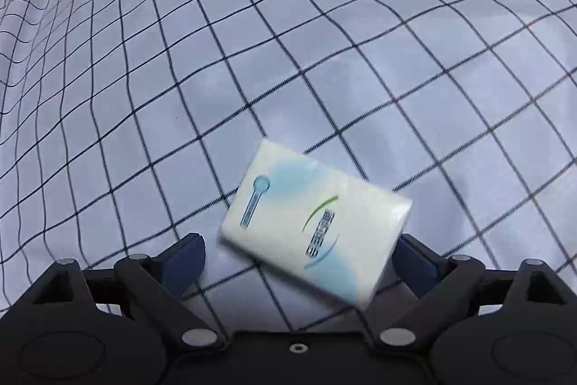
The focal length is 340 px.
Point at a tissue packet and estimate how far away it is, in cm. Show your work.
Location: (318, 223)
Edge pixels: (291, 274), (337, 170)
Size in pixels = sqrt((337 - 291)^2 + (274 - 170)^2) = 114 px
Physical size ≈ 4.4 cm
Distance from the camera = focal length * physical size / size in pixels = 340 * 4.4 / 114 = 13.1 cm
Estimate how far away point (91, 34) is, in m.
0.252
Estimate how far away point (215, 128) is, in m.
0.186
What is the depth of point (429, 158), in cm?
15.5
